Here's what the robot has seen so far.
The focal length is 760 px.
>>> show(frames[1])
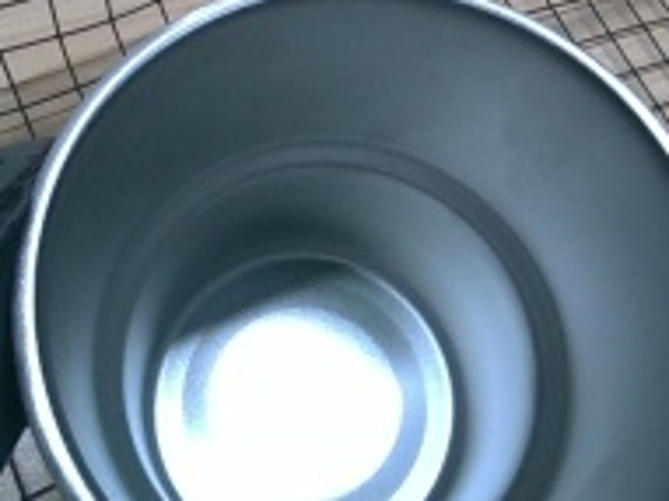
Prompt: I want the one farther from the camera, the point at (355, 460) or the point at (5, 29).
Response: The point at (5, 29) is further.

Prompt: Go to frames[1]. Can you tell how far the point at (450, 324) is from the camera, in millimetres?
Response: 123 mm.

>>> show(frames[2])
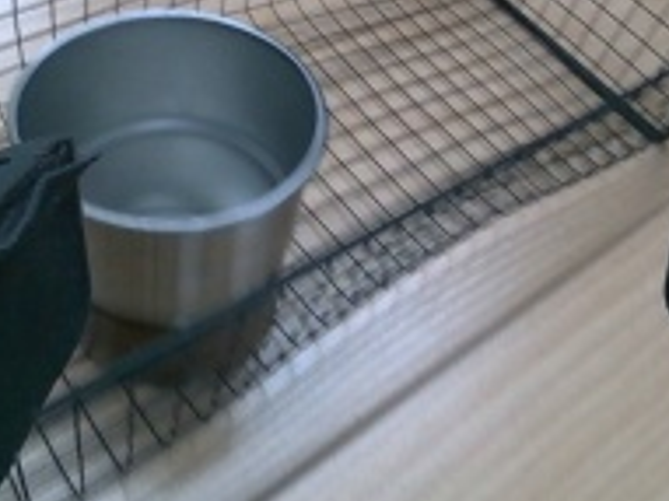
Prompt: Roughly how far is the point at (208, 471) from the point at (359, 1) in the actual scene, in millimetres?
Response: I get 238 mm.

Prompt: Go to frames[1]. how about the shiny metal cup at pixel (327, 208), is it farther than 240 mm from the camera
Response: Nope.

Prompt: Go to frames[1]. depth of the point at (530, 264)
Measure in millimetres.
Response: Looks like 109 mm.

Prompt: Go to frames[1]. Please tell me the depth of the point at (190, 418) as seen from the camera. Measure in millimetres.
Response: It's about 116 mm away.

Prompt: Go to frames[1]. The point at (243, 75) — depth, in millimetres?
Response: Approximately 94 mm.

